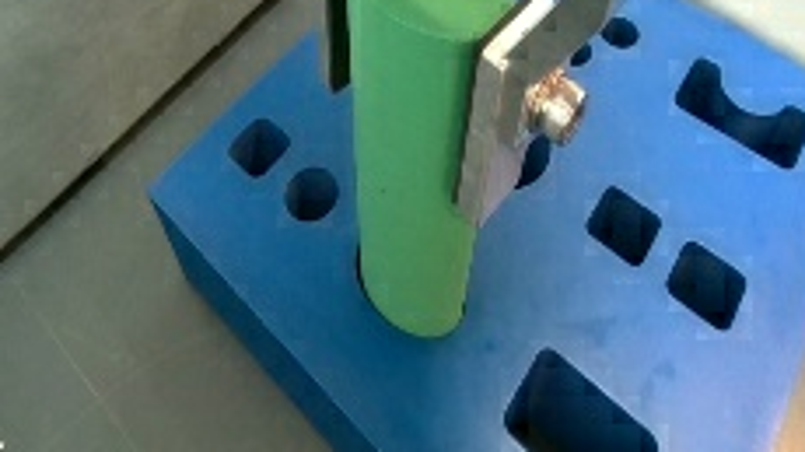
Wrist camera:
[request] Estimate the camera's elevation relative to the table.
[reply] 8.7 inches
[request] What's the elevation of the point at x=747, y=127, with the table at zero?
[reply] 1.6 inches
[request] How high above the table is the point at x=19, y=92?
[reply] 1.5 inches
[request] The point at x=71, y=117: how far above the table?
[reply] 0.8 inches
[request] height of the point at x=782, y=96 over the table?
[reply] 1.9 inches
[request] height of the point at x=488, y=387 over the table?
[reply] 1.9 inches
